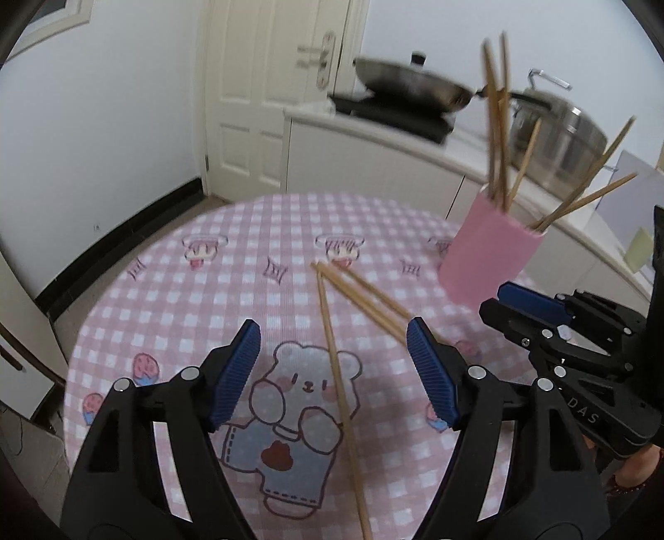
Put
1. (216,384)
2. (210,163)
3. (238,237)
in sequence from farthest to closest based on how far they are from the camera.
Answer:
(210,163), (238,237), (216,384)

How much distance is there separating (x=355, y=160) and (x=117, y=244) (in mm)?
1405

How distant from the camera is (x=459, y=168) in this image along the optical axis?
0.41m

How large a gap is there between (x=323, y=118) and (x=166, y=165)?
1258mm

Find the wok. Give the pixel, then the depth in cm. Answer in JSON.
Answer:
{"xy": [410, 86], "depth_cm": 45.0}

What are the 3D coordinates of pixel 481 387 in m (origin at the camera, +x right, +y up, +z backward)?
(0.048, -0.042, -0.065)

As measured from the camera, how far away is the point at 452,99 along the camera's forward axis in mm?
452

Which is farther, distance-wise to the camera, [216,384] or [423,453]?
[423,453]

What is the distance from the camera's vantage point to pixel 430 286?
0.838 feet

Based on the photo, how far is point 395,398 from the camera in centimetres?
16.5

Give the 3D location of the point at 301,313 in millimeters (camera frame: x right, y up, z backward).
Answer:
(-28, -48, -210)

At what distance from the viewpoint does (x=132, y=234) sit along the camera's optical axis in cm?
115.1

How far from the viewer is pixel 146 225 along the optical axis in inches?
48.23

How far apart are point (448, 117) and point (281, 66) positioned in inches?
29.91

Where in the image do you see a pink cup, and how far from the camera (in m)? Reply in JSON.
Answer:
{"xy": [484, 253], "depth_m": 0.202}

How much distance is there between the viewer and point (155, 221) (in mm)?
1265

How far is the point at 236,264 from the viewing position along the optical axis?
239 mm

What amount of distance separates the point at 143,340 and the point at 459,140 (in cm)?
72.6

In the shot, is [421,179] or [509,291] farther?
[421,179]

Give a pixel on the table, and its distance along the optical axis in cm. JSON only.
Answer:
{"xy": [174, 298], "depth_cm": 19.6}
